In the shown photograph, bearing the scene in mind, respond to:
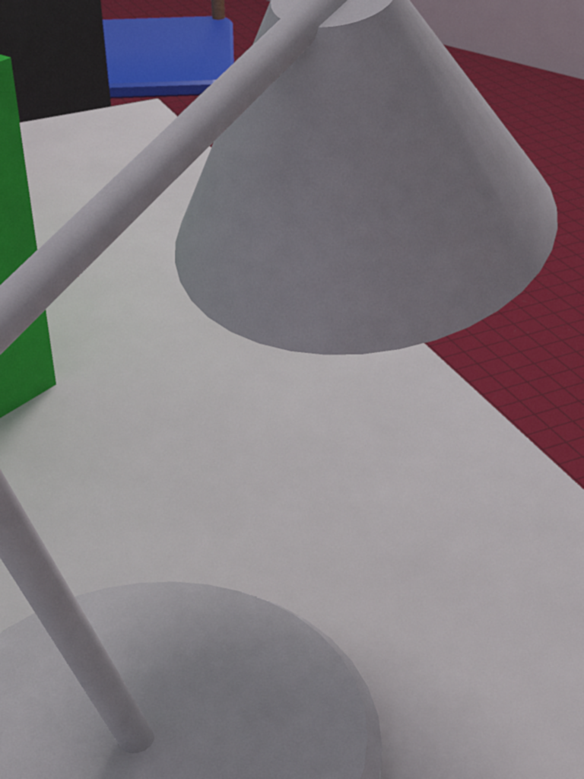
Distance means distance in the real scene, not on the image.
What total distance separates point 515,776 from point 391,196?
0.202 meters

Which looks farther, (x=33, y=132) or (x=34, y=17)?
(x=34, y=17)

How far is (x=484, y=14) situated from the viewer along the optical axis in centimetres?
389.5

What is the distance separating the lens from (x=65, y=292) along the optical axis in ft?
2.417

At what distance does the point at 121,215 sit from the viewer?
0.336 m

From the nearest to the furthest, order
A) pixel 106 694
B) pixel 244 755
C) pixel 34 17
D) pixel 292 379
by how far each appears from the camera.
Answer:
pixel 106 694 < pixel 244 755 < pixel 292 379 < pixel 34 17

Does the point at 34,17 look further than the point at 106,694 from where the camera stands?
Yes

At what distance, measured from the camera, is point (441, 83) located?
408 millimetres

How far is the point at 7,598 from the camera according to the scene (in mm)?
520

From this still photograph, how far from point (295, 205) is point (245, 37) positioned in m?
3.887

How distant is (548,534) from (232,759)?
18.8 centimetres

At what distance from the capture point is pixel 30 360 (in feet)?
2.078

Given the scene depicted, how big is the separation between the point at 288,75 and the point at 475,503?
0.780 ft

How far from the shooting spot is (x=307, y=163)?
0.403 m

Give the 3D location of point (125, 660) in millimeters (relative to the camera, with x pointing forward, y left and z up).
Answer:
(464, 60, -98)

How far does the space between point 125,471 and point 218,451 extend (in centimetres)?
4.5

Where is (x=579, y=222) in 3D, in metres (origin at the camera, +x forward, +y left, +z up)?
(2.958, -0.661, 0.384)

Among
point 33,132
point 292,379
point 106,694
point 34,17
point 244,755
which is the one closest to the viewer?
point 106,694

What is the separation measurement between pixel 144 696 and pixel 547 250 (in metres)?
0.208

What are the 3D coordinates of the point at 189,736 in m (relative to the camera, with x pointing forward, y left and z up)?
(0.434, 0.035, -0.117)

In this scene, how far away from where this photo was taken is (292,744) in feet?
1.412

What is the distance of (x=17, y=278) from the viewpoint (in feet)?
1.042
